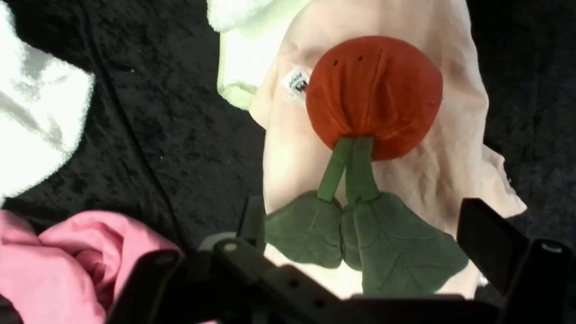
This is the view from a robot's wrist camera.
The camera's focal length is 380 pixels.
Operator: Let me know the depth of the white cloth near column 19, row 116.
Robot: Depth: 0.309 metres.
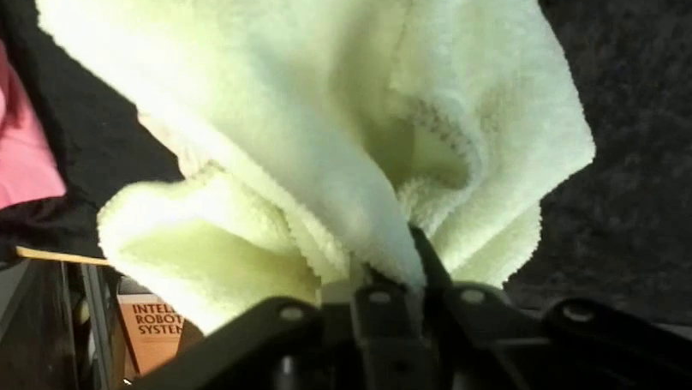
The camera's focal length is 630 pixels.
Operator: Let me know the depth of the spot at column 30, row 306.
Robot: Depth: 1.305 metres.
